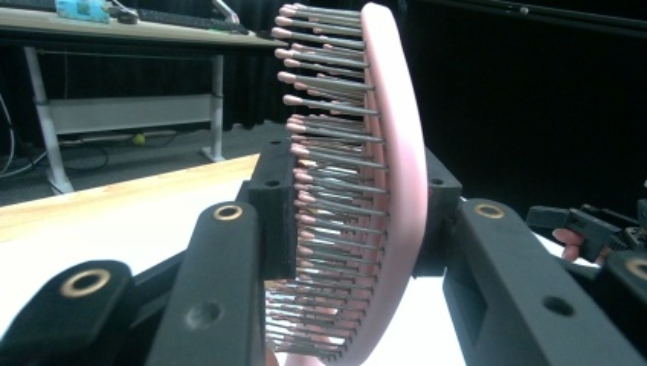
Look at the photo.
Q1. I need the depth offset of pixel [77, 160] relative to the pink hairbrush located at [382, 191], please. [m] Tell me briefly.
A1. Pixel [77, 160] is farther by 1.59 meters.

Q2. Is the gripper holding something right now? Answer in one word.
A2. Yes

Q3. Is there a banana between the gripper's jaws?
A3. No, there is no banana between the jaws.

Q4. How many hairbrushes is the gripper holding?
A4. The gripper is holding one hairbrush.

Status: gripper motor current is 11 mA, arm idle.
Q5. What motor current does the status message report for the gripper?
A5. The gripper motor current is reported as 11 mA.

